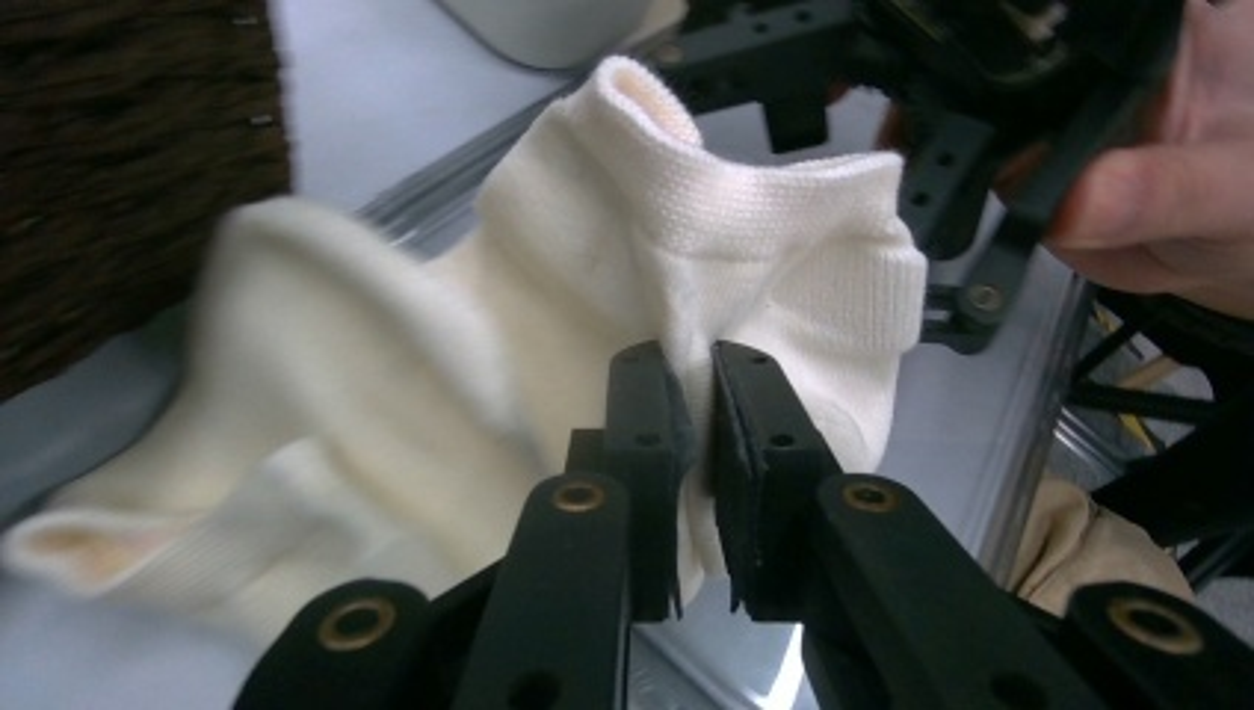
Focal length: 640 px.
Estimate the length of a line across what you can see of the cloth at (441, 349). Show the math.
Actual size ≈ 14.8 cm
Edges: (145, 434), (896, 220)
Apparent size = √((896 - 145)² + (434 - 220)²) = 781 px
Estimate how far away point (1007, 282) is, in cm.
13.3
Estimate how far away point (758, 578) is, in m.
0.073
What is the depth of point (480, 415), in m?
0.105
